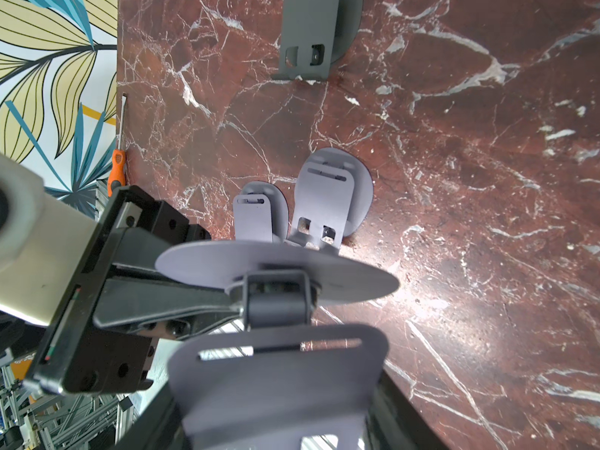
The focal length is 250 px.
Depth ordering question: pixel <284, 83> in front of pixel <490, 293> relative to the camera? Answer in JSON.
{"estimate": false}
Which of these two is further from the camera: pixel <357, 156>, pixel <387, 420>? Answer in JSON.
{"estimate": "pixel <357, 156>"}
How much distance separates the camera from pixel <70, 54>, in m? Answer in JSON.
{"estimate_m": 0.437}
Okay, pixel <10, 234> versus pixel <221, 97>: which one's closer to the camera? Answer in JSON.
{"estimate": "pixel <10, 234>"}
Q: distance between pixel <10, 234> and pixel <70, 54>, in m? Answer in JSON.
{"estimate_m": 0.587}
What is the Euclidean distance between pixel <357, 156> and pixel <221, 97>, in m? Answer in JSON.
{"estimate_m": 0.200}
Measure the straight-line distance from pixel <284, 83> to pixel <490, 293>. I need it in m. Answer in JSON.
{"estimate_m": 0.261}
